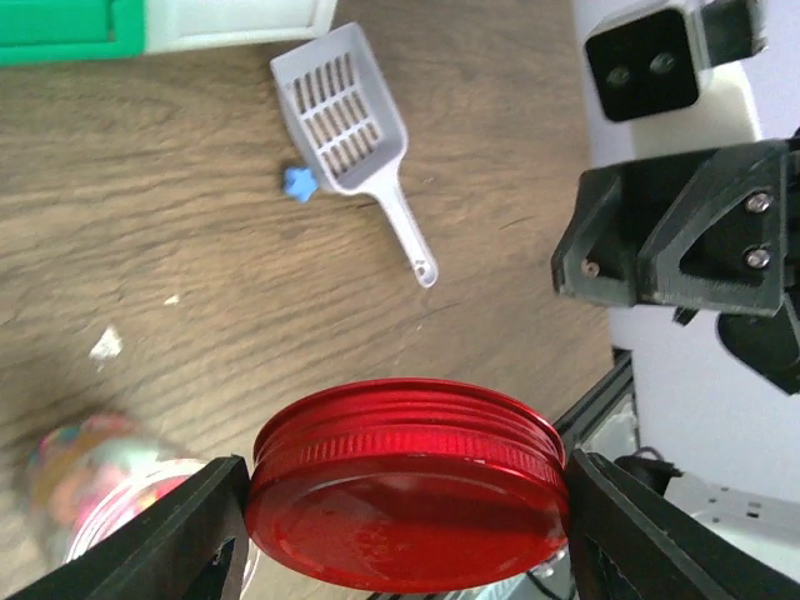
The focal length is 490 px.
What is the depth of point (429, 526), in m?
0.087
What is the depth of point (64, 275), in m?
0.242
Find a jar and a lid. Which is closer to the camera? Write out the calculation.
Jar: pixel (98, 469), depth ≈ 18.8 cm
Lid: pixel (401, 486), depth ≈ 7.9 cm
Compare the depths: 7.9 < 18.8
Answer: lid
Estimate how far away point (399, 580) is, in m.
0.101
